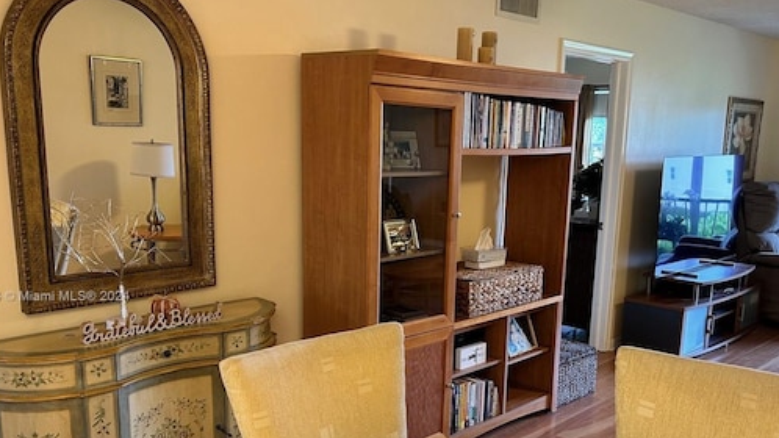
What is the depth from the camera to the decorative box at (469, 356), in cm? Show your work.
Edge pixels: (454, 360), (487, 351)
Real size parallel to the image plane ≈ 16.3 cm
Size in the image = √((487 - 454)² + (360 - 351)²) = 34 px
Focal length ≈ 740 px
Distance = focal length · real size / size in the image = 740 · 16.3 / 34 = 354.8 cm
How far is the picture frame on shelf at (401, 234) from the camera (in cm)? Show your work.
Edge pixels: (383, 236), (418, 236)
Real size parallel to the image plane ≈ 14.5 cm
Size in the image = 418 - 383 = 35 px
Distance = focal length · real size / size in the image = 740 · 14.5 / 35 = 306.6 cm
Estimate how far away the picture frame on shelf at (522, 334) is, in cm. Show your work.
Edge pixels: (522, 315), (522, 354)
Real size parallel to the image plane ≈ 20.6 cm
Size in the image = 354 - 315 = 39 px
Distance = focal length · real size / size in the image = 740 · 20.6 / 39 = 390.9 cm
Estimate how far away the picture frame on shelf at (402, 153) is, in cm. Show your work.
Edge pixels: (402, 130), (402, 170)
Real size parallel to the image plane ≈ 15.9 cm
Size in the image = 170 - 130 = 40 px
Distance = focal length · real size / size in the image = 740 · 15.9 / 40 = 294.1 cm
